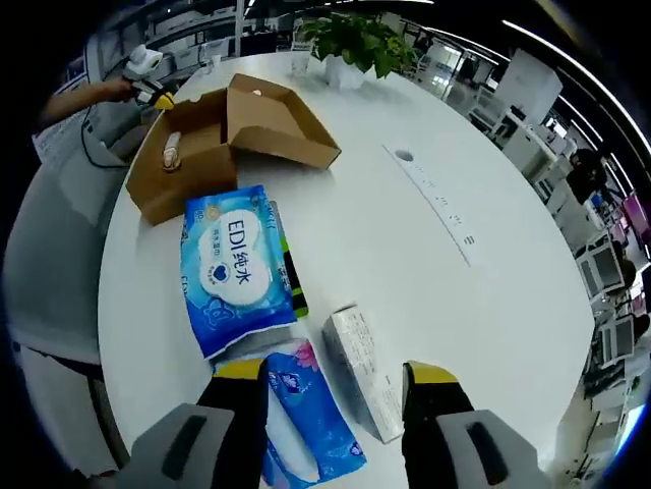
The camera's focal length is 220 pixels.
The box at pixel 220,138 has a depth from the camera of 0.340 m.
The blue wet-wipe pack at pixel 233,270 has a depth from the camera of 0.193 m.
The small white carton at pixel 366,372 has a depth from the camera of 0.146 m.
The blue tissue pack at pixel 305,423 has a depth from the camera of 0.123 m.
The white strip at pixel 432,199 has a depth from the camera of 0.337 m.
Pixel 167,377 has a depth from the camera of 0.158 m.
